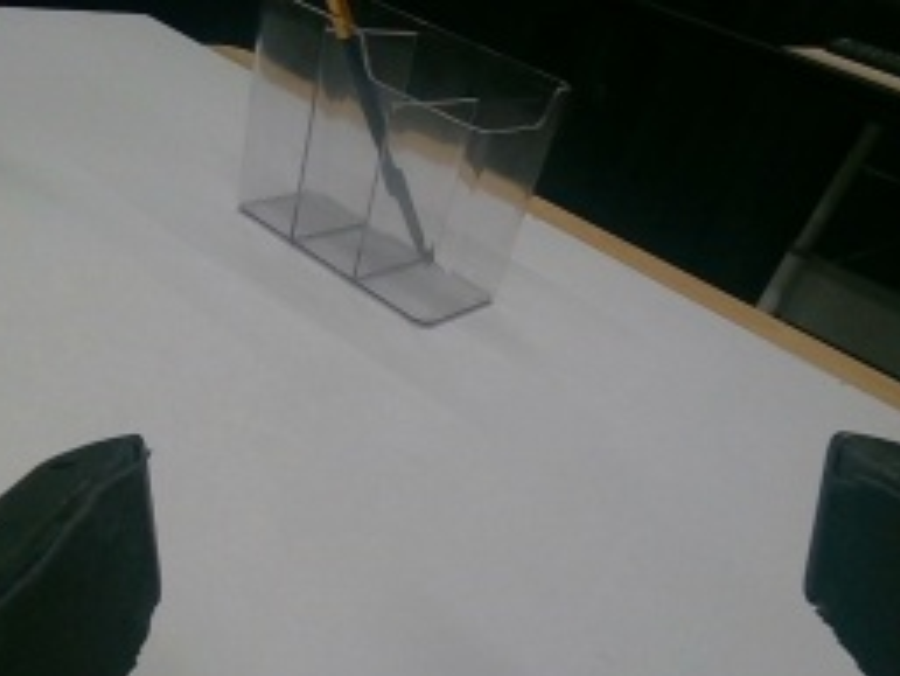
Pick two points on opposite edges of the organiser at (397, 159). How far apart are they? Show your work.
True size ≈ 13.4 cm
Edges: (251, 108), (527, 210)
Size in pixels = sqrt((527 - 251)^2 + (210 - 108)^2) = 294 px
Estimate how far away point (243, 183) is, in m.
0.370
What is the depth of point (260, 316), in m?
0.302
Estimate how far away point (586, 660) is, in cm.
20.6
